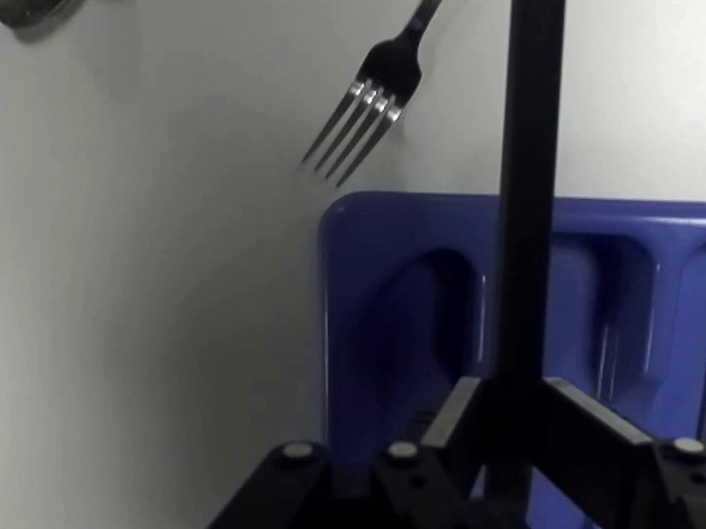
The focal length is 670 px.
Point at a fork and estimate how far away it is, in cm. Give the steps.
Position in the image: (379, 92)
Opposite edges: (360, 67), (409, 98)
Size in the image = sqrt((409 - 360)^2 + (98 - 67)^2) = 58 px
Actual size: about 2.6 cm
Depth = focal length * actual size / size in the image = 670 * 2.6 / 58 = 30.0 cm
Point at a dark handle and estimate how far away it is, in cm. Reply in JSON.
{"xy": [414, 30], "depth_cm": 29.5}
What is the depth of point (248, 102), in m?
0.314
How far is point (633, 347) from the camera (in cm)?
28.7
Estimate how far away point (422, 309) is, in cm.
31.7
